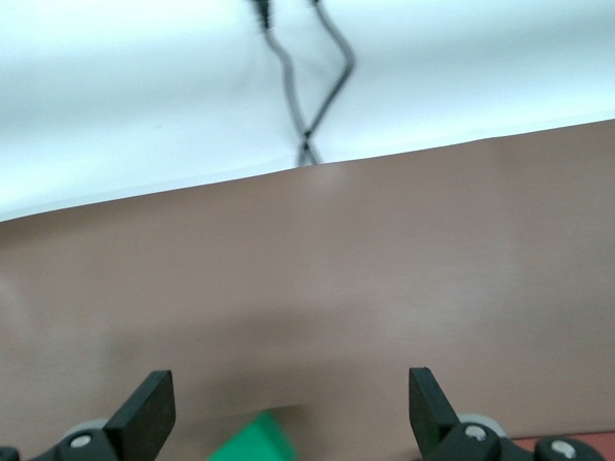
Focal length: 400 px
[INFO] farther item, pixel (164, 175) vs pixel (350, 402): Pixel (164, 175)
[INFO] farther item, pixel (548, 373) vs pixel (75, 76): Pixel (75, 76)
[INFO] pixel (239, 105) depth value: 44 centimetres
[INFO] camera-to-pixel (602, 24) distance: 42 centimetres
